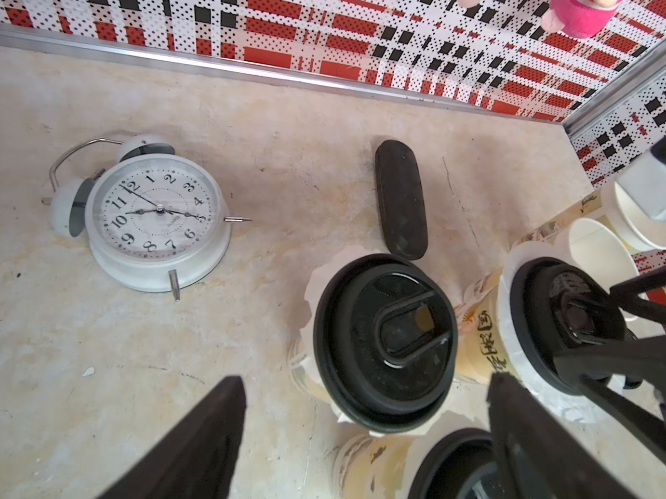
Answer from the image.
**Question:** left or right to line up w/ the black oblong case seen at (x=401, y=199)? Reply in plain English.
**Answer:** The side of the gripper that the black oblong case seen at (x=401, y=199) is on is the right.

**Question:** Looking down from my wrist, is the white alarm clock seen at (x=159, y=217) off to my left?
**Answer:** yep

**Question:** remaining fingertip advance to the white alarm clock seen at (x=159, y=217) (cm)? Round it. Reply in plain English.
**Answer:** Counting only the direction the gripper points, the white alarm clock seen at (x=159, y=217) is ahead of the jaw tips by 19 centimetres.

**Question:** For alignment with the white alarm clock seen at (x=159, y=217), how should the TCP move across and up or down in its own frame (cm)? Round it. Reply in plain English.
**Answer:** To center the white alarm clock seen at (x=159, y=217) on the tool axis, the gripper moves 18 centimetres left and 5 centimetres down.

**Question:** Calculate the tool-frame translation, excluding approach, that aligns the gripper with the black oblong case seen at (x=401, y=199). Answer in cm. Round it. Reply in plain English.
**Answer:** The sideways and vertical offset from the gripper's axis to the black oblong case seen at (x=401, y=199) is 5 centimetres right and 9 centimetres down.

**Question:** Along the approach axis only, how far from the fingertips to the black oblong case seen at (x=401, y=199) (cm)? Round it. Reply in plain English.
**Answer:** Depth-wise, along the approach, the black oblong case seen at (x=401, y=199) lies in front of the fingers by 31 centimetres.

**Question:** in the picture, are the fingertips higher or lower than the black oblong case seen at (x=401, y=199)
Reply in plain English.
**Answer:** In the picture, the fingertips appear lower than the black oblong case seen at (x=401, y=199).

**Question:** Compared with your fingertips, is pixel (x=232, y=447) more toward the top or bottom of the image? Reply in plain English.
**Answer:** Pixel (x=232, y=447) is closer to the bottom edge than the fingertips.

